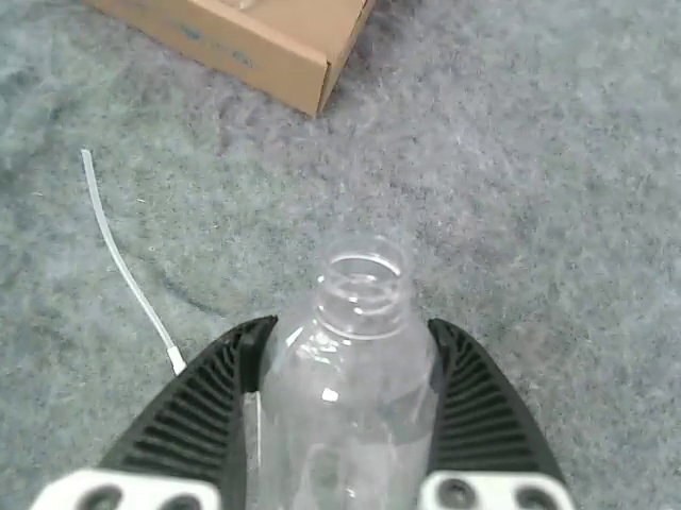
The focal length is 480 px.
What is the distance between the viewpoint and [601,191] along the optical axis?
25.2cm

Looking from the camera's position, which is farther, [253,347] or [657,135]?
[657,135]

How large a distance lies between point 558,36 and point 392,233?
0.461 feet

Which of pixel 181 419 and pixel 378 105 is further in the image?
pixel 378 105

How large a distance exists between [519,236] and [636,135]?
87 mm

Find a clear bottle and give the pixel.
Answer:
[361, 278]

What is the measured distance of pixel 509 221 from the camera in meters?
0.245

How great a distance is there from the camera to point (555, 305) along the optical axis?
9.60 inches

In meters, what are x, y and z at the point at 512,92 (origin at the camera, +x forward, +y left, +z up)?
(0.251, -0.085, 0.085)

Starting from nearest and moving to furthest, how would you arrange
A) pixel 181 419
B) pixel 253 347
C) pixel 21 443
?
pixel 181 419, pixel 253 347, pixel 21 443

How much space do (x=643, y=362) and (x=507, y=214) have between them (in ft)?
0.338

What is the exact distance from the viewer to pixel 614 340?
24.5cm

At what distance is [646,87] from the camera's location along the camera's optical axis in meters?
0.260

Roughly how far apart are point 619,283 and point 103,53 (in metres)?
0.282

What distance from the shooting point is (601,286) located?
0.812ft

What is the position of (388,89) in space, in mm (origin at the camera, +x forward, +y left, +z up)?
(244, -20, 85)

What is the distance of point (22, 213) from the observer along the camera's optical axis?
220 mm

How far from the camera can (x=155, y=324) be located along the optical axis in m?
0.222
